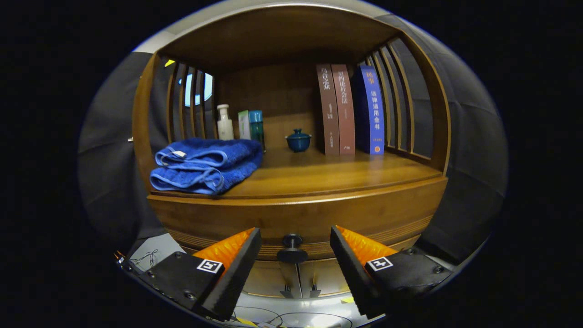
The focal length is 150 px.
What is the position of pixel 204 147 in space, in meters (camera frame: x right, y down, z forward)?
(-0.162, -0.046, 0.229)

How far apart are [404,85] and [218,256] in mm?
420

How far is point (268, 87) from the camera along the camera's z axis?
42.6 centimetres

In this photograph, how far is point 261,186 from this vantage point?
0.194m

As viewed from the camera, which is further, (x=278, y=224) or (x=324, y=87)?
(x=324, y=87)

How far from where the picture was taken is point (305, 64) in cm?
39.2

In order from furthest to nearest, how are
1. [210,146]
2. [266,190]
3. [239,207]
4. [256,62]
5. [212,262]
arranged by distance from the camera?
[256,62] > [210,146] > [266,190] > [239,207] > [212,262]

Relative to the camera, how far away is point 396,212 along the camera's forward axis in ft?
0.524

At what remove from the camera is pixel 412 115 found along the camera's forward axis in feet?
0.708

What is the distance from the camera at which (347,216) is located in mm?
161

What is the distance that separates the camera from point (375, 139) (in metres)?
0.305

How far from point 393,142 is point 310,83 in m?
0.338

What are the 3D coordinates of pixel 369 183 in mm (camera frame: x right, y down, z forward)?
(96, 19, 173)

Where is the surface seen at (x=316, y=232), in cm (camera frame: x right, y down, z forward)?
(2.7, 8.7, 16.8)

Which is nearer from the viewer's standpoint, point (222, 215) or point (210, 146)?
point (222, 215)

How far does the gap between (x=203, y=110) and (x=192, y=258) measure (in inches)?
18.16

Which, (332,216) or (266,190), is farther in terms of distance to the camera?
(266,190)

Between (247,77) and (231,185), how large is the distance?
461 millimetres

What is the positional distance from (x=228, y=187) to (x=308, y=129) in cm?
36.8

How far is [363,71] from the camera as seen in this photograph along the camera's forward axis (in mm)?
250

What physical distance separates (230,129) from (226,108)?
0.237ft

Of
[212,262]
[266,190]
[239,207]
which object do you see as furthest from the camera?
[266,190]

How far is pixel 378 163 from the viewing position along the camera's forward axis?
0.249 m
